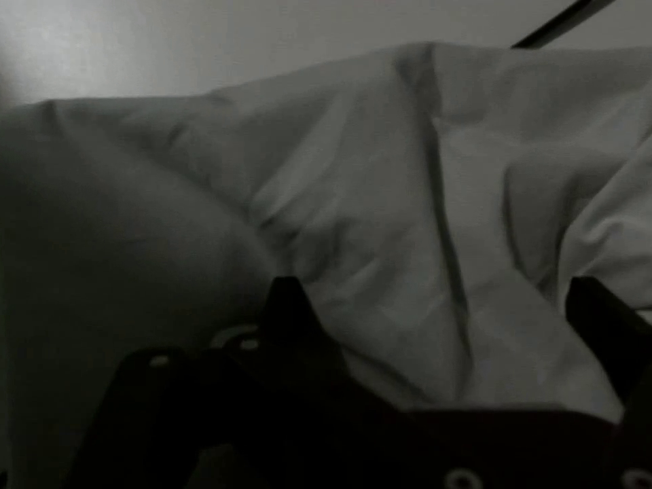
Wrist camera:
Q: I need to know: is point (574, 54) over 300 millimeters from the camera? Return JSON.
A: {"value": false}
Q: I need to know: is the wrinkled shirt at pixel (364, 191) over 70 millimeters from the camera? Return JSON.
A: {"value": true}
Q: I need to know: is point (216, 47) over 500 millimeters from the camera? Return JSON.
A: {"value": false}
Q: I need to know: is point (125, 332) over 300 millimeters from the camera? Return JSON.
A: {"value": false}
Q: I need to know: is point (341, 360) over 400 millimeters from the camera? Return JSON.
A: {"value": false}
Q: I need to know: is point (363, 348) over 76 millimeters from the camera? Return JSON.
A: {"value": true}
